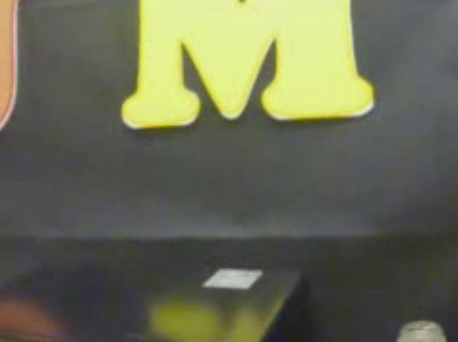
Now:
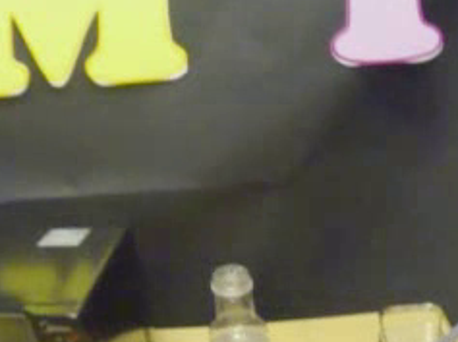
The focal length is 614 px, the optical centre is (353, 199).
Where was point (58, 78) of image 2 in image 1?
[232, 109]
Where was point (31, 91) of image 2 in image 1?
[202, 122]
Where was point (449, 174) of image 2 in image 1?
out of view
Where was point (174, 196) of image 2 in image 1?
[358, 239]
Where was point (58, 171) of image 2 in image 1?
[232, 208]
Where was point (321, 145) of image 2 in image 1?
out of view
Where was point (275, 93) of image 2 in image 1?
out of view
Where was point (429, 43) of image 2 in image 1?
out of view
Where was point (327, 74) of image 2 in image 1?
out of view
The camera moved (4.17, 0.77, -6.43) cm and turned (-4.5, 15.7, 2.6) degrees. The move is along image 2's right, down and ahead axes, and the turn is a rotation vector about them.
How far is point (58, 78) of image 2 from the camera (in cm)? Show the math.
In image 1: (232, 109)
Lens distortion: too large to triangulate
Estimated depth: about 78.9 cm
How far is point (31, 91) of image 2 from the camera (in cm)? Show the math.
In image 1: (202, 122)
Lens distortion: too large to triangulate
Estimated depth: about 78.6 cm
